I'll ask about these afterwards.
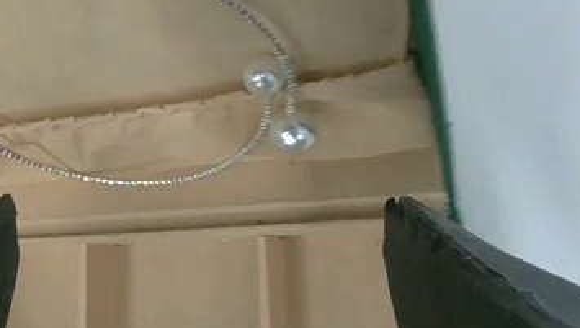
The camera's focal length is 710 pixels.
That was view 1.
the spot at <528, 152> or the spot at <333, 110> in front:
the spot at <333, 110>
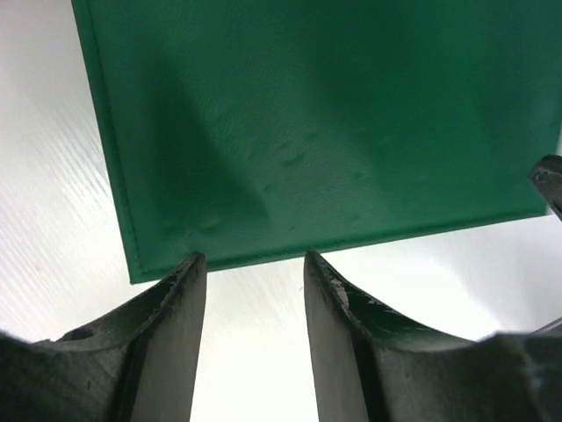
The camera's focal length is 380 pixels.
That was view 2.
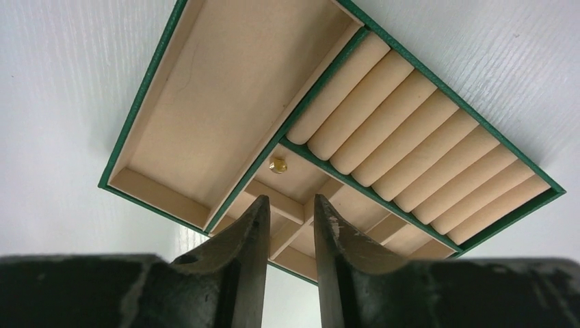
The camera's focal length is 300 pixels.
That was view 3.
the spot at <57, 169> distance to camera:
8 inches
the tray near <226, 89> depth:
6 inches
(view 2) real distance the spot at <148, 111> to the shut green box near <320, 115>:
3 inches
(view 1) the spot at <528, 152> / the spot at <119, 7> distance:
7 inches
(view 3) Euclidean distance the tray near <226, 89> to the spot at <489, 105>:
6 inches
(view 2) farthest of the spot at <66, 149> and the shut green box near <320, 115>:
the spot at <66, 149>
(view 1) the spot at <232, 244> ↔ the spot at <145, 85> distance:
5 inches
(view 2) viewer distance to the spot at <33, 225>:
9 inches
